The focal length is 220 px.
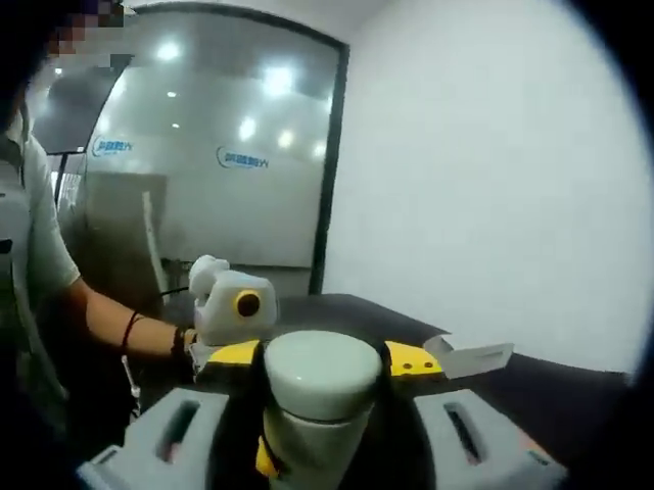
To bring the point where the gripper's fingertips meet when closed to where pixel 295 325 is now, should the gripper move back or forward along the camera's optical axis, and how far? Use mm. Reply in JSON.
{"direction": "forward", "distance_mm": 381}

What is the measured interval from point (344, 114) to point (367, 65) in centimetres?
33.7

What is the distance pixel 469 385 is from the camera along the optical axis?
255 millimetres

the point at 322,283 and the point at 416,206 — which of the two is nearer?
the point at 416,206

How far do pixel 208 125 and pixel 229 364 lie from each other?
986 mm

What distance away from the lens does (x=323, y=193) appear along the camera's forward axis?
3.470ft

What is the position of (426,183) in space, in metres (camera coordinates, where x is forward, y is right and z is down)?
(0.621, 0.325, -0.198)

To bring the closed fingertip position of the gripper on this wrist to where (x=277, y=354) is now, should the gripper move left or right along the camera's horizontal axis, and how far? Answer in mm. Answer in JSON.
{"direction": "left", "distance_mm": 34}

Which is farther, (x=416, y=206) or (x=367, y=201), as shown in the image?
(x=367, y=201)

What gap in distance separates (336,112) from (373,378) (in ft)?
4.051

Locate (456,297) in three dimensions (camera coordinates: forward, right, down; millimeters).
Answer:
(515, 367, 148)

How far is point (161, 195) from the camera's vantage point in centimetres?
67.9

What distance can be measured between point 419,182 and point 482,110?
338mm

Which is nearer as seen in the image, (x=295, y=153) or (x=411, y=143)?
(x=411, y=143)

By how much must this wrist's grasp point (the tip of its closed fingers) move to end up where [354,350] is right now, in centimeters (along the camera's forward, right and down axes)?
(-2.8, 0.3, -0.2)

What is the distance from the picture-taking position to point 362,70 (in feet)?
2.934

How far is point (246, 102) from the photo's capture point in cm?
80.0

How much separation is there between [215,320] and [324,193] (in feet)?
3.120

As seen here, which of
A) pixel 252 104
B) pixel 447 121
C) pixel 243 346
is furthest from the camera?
pixel 252 104

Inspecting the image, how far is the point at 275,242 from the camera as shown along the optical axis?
96.9 cm

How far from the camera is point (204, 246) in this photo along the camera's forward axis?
80.5cm

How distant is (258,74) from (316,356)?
3.921 feet

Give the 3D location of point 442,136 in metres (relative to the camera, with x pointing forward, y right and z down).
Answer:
(0.557, 0.378, -0.349)

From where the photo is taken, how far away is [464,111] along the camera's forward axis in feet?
1.568

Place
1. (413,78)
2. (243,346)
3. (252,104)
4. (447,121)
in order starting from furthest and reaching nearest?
(252,104) > (413,78) > (447,121) > (243,346)

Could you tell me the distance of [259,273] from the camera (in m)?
0.944

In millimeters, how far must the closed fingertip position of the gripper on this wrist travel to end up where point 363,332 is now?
421
